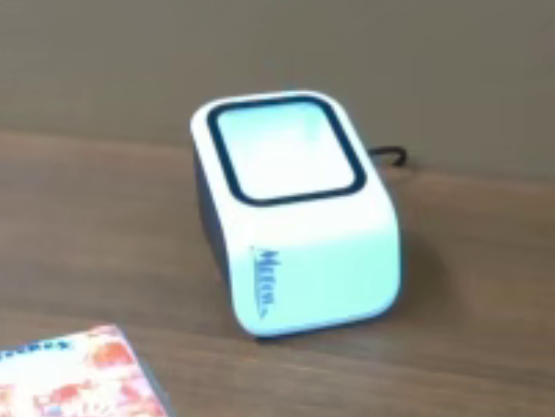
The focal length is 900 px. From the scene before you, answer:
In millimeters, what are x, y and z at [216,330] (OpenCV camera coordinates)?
(-30, 62, 461)

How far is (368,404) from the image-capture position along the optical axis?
0.41 meters

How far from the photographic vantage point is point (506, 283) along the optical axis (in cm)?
49.5

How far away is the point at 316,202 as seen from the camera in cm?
44.9

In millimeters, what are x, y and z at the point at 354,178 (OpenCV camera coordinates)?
(41, -16, 465)

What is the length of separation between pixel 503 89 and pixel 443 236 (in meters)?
0.12

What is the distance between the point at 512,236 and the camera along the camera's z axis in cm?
54.4

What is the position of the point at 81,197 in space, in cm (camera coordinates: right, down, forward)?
(-12.9, -0.8, 60.9)

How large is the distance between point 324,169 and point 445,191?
0.520 feet

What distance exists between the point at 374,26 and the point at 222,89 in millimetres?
123

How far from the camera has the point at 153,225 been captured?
56.8 cm

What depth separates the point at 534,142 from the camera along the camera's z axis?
0.60 meters

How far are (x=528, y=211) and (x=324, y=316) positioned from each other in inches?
7.42

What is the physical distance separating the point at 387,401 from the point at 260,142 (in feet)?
0.51

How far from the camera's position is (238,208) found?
44.3cm

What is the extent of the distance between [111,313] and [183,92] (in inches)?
9.18

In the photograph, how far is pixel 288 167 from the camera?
46.8 cm

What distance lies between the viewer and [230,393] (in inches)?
16.31
